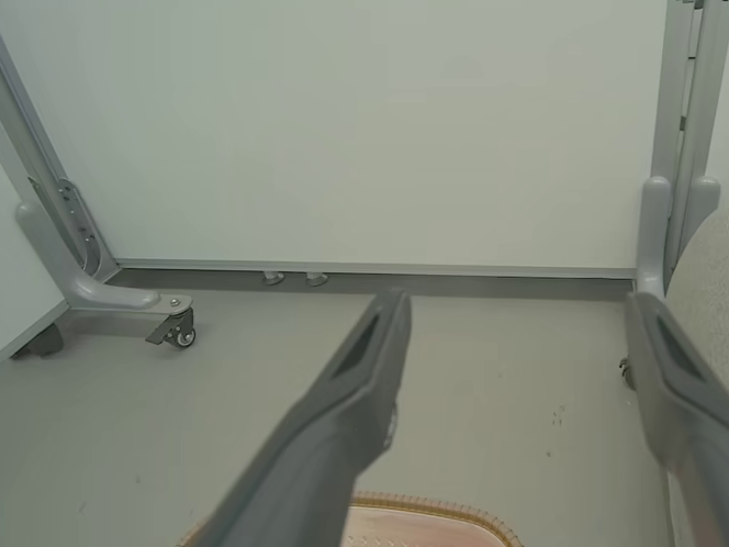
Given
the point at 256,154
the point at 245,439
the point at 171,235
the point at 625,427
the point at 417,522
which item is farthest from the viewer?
the point at 171,235

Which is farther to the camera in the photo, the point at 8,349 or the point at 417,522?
the point at 8,349

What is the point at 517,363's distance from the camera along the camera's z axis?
0.781 m

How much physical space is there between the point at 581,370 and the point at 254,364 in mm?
509

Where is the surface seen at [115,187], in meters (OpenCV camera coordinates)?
(-0.410, -0.147, 1.027)

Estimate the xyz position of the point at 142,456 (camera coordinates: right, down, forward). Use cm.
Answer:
(-28.8, 24.3, 80.6)

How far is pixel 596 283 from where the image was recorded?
89.7cm

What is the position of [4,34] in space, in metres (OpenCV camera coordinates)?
(-0.527, -0.357, 0.919)

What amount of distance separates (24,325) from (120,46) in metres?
0.448

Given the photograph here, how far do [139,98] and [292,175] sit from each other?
25.0 centimetres

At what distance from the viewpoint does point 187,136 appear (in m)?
0.921

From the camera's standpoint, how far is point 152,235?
1065 millimetres

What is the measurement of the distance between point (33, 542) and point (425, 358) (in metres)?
0.521

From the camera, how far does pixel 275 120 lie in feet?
2.800

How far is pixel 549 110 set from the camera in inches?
27.68

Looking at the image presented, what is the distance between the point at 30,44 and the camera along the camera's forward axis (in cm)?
91.6

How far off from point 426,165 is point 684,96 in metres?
0.377

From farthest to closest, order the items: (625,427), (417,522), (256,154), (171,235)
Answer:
(171,235) → (256,154) → (625,427) → (417,522)

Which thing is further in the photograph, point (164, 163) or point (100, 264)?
point (100, 264)

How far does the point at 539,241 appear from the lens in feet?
2.685

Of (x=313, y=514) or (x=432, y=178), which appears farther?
(x=432, y=178)

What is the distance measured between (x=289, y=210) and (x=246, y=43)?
0.261 metres

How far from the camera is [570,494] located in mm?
592
